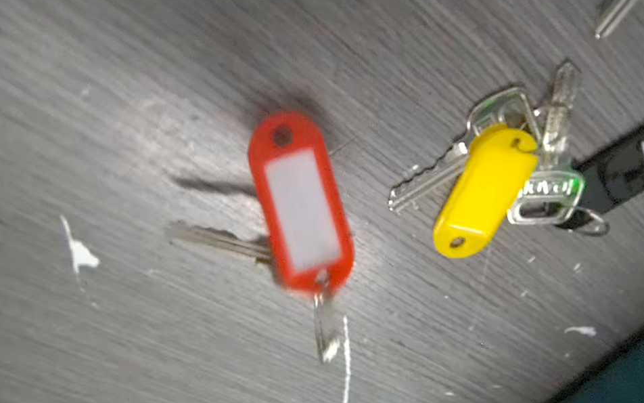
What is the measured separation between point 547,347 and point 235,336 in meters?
0.138

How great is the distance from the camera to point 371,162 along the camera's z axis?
14.7cm

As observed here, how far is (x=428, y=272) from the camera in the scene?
17.3cm

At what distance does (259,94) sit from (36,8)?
5.9 centimetres

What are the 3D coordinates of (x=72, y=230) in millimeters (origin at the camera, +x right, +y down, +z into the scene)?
(-79, 9, 140)

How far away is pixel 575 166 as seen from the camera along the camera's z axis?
0.530 ft

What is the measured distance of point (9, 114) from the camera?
121mm

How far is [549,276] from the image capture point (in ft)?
0.606

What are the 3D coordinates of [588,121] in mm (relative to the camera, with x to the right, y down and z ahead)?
(87, -24, 154)

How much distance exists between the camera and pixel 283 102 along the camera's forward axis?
0.435 ft

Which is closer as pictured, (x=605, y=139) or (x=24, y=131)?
(x=24, y=131)

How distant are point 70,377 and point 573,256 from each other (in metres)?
0.200

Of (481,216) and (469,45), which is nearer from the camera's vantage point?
(469,45)

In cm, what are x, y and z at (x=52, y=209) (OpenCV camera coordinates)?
(-8.3, 0.2, 13.6)

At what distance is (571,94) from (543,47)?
0.019 metres

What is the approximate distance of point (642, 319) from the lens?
0.681ft

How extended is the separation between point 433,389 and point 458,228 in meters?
0.085

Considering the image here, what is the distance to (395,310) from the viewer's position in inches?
7.08

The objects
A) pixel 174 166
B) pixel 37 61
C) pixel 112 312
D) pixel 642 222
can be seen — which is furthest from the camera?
pixel 642 222

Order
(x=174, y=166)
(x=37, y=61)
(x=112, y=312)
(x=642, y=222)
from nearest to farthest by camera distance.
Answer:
(x=37, y=61) → (x=174, y=166) → (x=112, y=312) → (x=642, y=222)

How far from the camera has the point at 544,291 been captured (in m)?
0.188

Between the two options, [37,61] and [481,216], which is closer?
[37,61]

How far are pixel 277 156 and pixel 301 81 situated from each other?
25 millimetres
